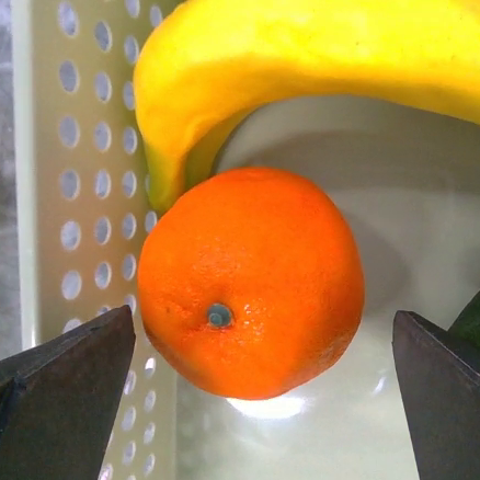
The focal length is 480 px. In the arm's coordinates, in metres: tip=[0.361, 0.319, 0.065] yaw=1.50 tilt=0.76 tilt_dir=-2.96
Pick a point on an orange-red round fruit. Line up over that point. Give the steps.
Orange-red round fruit: pixel (251, 271)
Going straight down, the gripper lands at: (263, 320)
Offset right in the image: about 0.002 m
Offset up in the image: about 0.018 m
Image right, in the arm's axes = (cos(yaw), sin(yaw)) = (cos(1.50), sin(1.50)) = (0.071, 0.997)
Image up, in the arm's axes = (-sin(yaw), cos(yaw)) = (-0.997, 0.071)
Move = offset right * image right + offset up * image up = 0.002 * (0.071, 0.997) + 0.018 * (-0.997, 0.071) = (-0.018, 0.003) m
Goal = tip + move = (0.361, 0.319) + (-0.018, 0.003) = (0.343, 0.322) m
Length of the move = sqrt((-0.018)^2 + 0.003^2) = 0.018 m
Lined up before the move (within 0.02 m)? 0.018 < 0.02, so yes
